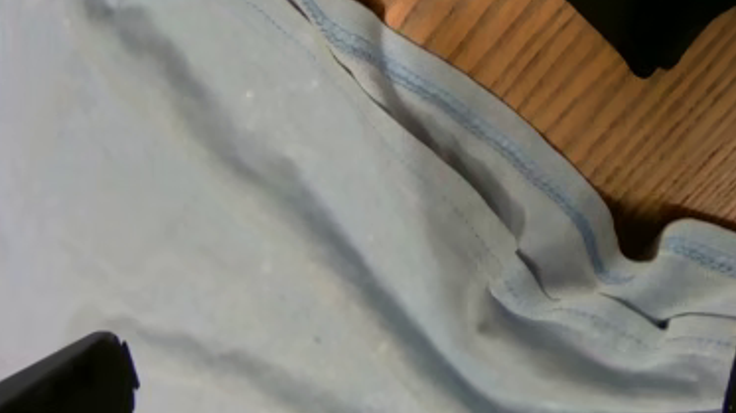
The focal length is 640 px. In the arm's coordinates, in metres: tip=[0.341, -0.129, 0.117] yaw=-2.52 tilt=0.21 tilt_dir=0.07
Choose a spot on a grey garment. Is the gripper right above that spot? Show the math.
Grey garment: at (145, 149)
Spot straight below the gripper: (498, 124)
Error right in the image: about -0.132 m
Error up in the image: about -0.019 m
Image right, in the arm's axes = (cos(yaw), sin(yaw)) = (cos(-2.52), sin(-2.52)) = (-0.813, -0.582)
Image up, in the arm's axes = (-sin(yaw), cos(yaw)) = (0.582, -0.813)
Move = error right * image right + error up * image up = -0.132 * (-0.813, -0.582) + (-0.019) * (0.582, -0.813) = (0.096, 0.092) m
Target = tip + move = (0.341, -0.129) + (0.096, 0.092) = (0.437, -0.037) m
Length of the move = sqrt(0.096^2 + 0.092^2) = 0.133 m
Lined up (within 0.02 m)? 0.133 >= 0.02, so no
